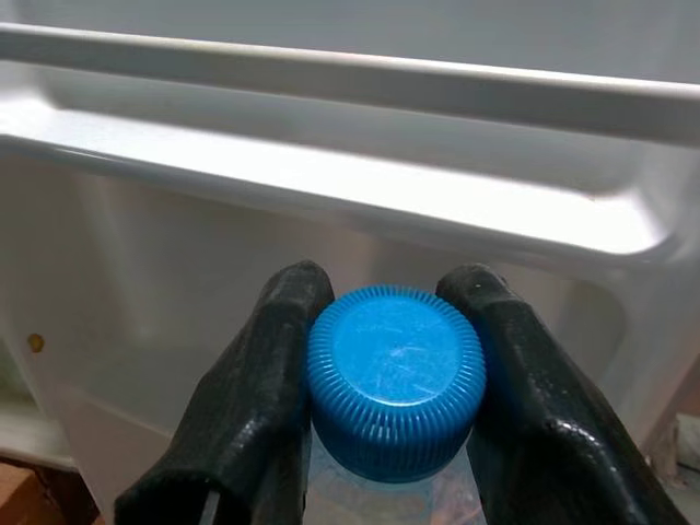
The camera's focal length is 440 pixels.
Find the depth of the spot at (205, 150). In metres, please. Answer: Roughly 0.172 metres from the viewpoint.
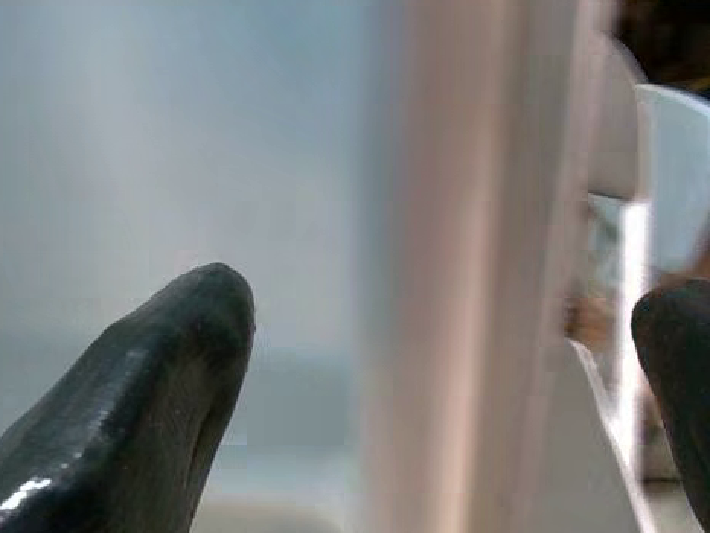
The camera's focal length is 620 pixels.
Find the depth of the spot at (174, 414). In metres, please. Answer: Roughly 0.071 metres from the viewpoint.
